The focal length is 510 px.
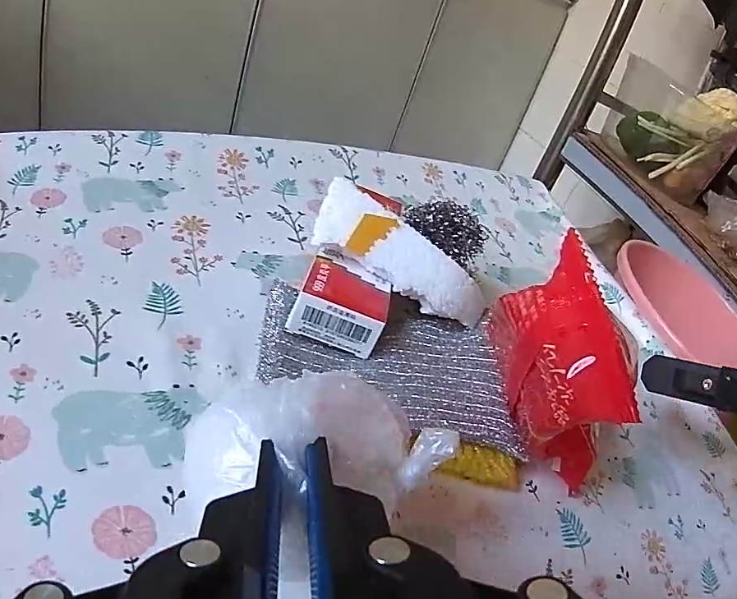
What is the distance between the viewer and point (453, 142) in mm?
1250

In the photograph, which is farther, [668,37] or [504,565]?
[668,37]

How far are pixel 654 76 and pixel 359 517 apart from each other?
730 millimetres

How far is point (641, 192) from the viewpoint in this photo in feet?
2.003

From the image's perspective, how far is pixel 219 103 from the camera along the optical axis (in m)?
0.929

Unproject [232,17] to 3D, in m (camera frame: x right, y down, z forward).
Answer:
(-0.232, -0.529, 0.815)

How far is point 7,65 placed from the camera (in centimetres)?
66.5

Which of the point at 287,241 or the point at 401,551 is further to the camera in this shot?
the point at 287,241

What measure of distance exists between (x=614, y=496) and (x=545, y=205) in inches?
12.11

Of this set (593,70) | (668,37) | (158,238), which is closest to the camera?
(158,238)

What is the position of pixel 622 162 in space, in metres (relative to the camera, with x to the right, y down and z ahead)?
(0.372, -0.199, 0.652)

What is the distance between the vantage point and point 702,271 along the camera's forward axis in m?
0.540

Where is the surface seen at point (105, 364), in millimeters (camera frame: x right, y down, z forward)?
(-109, 27, 190)

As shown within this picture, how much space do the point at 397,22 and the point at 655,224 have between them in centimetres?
67.0

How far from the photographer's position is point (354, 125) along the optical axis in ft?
3.617

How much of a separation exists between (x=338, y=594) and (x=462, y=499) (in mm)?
151

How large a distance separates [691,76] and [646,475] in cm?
98.1

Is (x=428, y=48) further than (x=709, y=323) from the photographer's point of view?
Yes

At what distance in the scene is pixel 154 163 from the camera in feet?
1.006

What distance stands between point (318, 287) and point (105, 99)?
0.838m

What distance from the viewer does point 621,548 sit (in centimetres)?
20.9

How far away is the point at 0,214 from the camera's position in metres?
0.229

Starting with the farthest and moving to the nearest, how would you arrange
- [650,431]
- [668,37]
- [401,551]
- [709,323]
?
[668,37] → [709,323] → [650,431] → [401,551]
